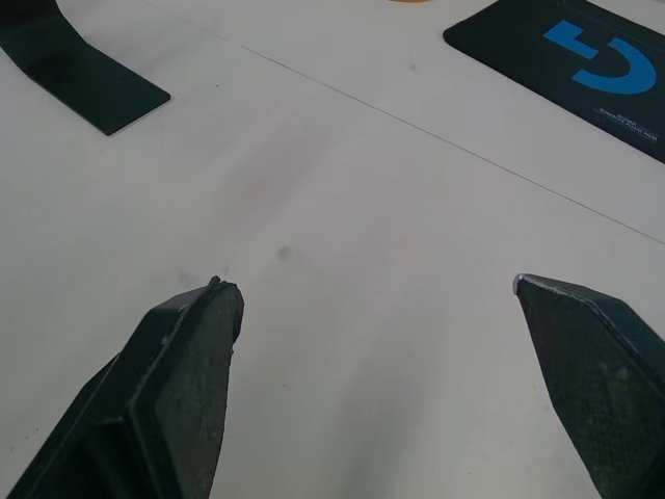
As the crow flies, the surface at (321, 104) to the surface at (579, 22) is 13 in.
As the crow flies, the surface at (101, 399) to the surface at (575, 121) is 15 in.
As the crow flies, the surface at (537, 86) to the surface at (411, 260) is 9 in.
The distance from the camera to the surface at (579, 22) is 17 in.
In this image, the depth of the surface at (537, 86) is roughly 14 in.
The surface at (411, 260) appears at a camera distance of 9 in.
